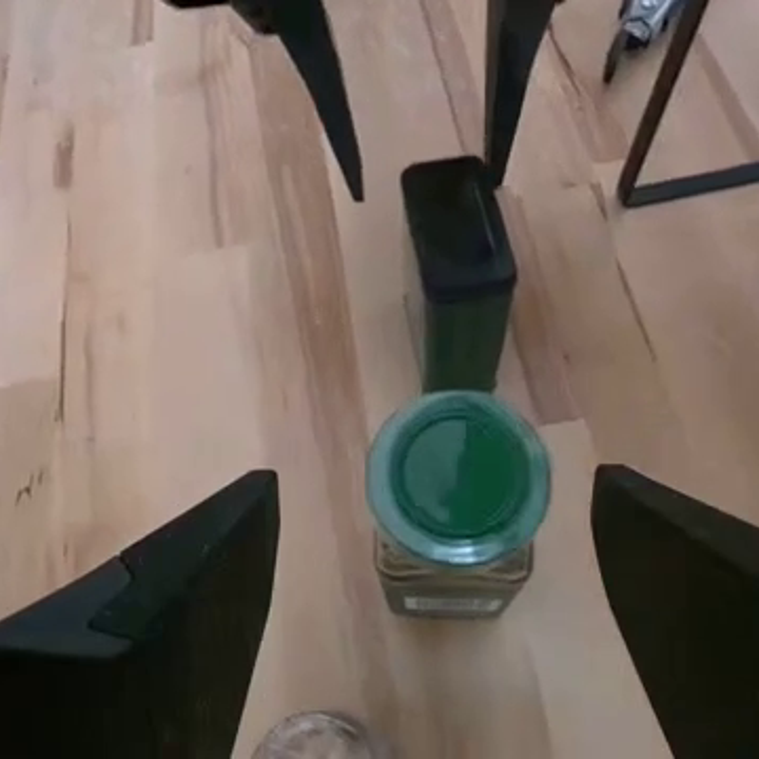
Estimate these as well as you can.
**gripper pushed 1.1 in where it points... still short of the green-lidded jar near 458,475? Format: JSON**
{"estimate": true}

